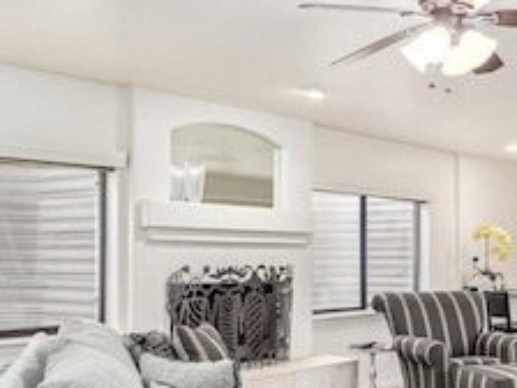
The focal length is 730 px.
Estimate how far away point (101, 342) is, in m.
3.19
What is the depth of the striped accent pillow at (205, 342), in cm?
370.9
